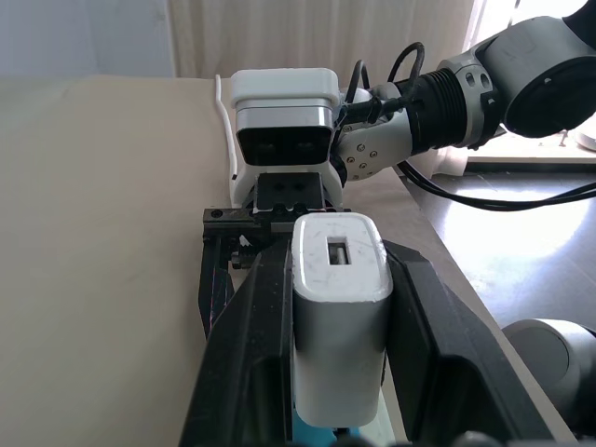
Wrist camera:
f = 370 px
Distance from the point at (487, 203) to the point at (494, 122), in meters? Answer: 0.07 meters
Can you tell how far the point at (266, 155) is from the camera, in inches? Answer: 7 inches
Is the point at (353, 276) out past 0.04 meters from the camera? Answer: yes
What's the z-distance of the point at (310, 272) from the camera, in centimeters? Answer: 8 centimeters
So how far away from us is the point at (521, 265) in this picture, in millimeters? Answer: 1387 millimeters
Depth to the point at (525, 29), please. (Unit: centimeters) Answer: 25 centimeters
